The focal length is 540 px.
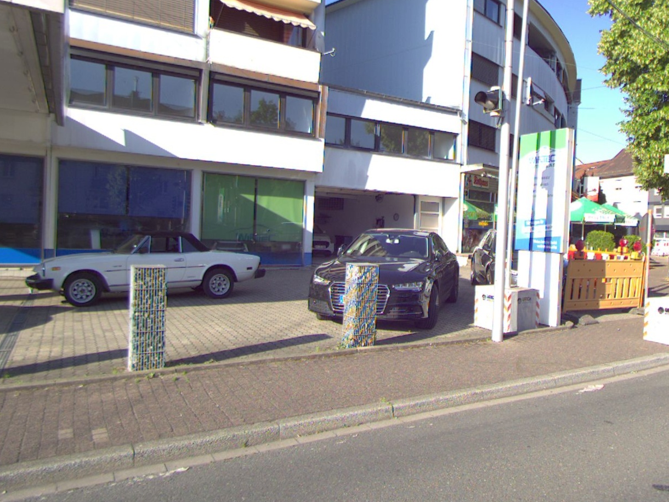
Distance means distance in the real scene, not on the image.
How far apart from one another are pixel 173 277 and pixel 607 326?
7692mm

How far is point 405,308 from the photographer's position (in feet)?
24.7

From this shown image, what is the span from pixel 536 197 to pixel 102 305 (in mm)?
7431

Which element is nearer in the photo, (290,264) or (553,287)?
(553,287)

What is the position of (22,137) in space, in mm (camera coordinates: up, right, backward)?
(2744, -7758, -14628)

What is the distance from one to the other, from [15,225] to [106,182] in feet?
7.77

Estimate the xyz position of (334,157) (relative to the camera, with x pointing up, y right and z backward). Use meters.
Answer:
(3.12, 0.04, -18.80)

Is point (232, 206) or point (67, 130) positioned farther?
point (232, 206)

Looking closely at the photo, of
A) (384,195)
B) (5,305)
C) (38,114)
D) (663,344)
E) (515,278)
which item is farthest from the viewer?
(384,195)

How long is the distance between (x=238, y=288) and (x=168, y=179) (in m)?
6.26

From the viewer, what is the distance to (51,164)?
15.3 m

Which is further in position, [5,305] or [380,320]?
[5,305]

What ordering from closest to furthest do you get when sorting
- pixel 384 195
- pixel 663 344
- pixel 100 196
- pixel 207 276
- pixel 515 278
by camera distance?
pixel 663 344 → pixel 515 278 → pixel 207 276 → pixel 100 196 → pixel 384 195

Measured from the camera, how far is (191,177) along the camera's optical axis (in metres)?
16.9

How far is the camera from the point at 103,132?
49.7 ft

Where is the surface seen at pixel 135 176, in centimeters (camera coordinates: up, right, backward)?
(205, -563, -1631)

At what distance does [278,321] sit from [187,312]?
5.32 feet

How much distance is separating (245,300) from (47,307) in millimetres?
3084

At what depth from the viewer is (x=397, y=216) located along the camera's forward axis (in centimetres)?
2353

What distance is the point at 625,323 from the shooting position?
336 inches

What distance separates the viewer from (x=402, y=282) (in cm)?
761

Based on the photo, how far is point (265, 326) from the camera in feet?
25.4

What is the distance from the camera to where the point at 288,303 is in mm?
9771
